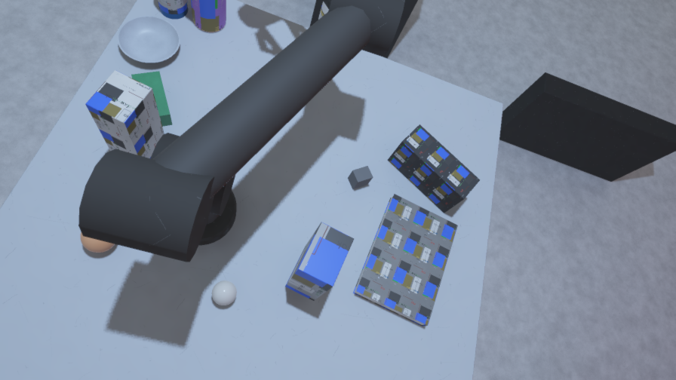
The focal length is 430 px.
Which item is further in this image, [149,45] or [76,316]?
[149,45]

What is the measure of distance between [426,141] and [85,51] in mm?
1736

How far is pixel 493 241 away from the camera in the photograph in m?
2.05

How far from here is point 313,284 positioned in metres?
0.70

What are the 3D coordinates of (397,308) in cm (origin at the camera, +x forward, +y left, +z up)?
(81.7, -11.3, -22.7)

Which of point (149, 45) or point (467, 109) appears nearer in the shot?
point (149, 45)

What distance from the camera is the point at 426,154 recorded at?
2.903 feet

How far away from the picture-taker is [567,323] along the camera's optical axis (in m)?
1.98

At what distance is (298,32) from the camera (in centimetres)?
103.9

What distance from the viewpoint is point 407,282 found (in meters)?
0.84

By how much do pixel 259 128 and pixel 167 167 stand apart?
12.1 centimetres

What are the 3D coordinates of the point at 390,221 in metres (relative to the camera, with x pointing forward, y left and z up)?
(0.882, -0.108, -0.064)

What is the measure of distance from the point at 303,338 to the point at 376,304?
15.5cm

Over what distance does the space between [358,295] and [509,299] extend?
4.515 feet

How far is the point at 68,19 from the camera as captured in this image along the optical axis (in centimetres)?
194.8

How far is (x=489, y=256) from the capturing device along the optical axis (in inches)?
79.18

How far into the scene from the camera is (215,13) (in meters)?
0.93

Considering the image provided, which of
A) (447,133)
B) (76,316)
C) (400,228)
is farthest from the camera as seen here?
(447,133)

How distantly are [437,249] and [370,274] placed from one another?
0.16m

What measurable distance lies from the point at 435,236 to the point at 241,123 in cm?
52.8

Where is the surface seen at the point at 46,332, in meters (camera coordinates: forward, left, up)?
(0.690, 0.470, -0.230)

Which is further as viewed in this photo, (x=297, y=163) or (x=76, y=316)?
(x=297, y=163)

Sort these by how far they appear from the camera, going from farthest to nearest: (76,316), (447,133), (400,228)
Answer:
(447,133), (400,228), (76,316)
